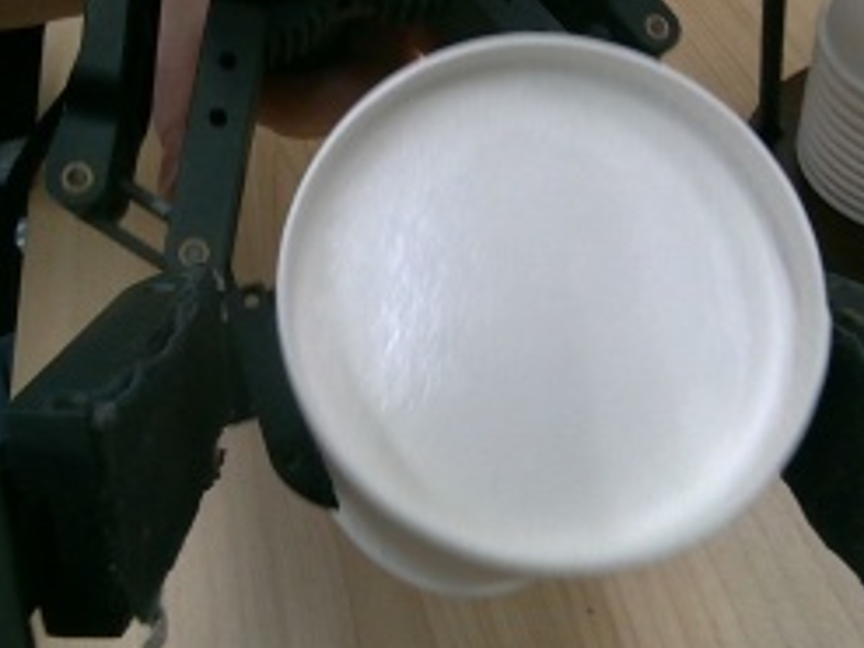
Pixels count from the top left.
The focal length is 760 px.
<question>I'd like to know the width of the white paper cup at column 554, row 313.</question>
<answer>5.3 centimetres</answer>
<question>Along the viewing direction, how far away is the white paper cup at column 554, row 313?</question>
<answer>7.7 centimetres</answer>
